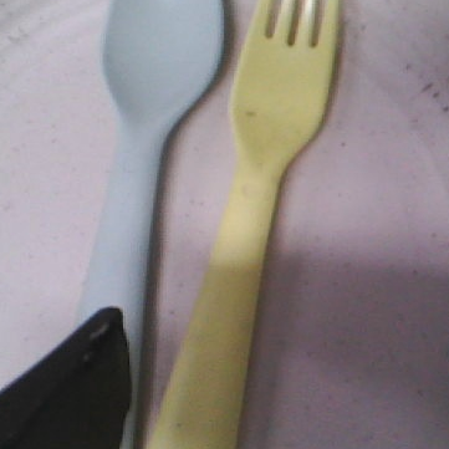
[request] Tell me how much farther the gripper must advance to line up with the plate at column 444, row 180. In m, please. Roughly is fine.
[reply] 0.05m
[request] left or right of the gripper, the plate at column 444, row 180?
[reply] Right
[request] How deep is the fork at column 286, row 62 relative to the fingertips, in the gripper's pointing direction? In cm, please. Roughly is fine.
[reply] 6cm
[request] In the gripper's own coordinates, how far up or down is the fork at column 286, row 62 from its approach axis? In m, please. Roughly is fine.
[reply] Up by 0.04m
